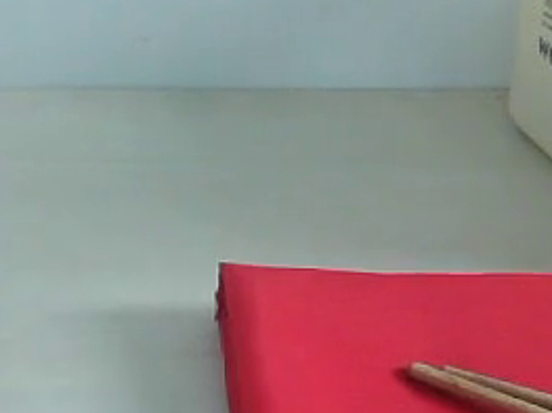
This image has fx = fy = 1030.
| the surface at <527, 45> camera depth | 59.3 cm. |
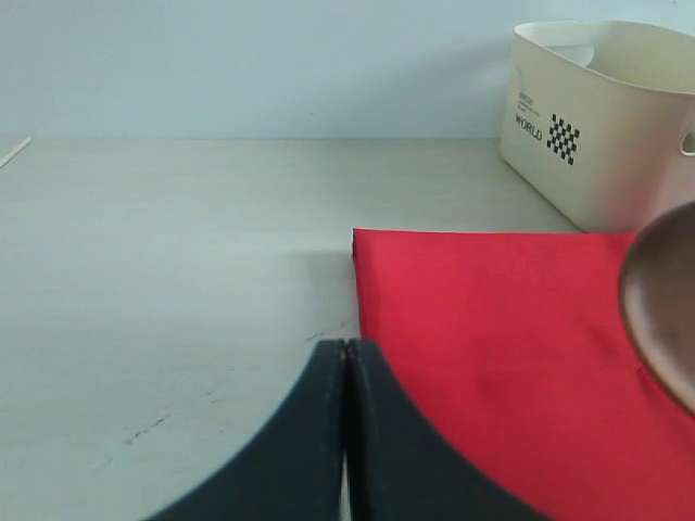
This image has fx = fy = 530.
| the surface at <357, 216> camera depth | 51.0 cm. |
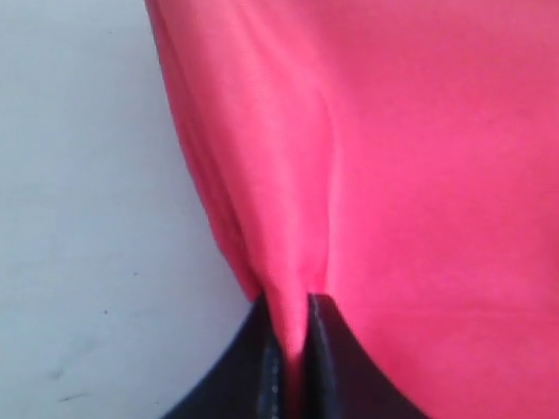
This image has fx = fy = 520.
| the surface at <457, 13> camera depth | 20.3 cm. |
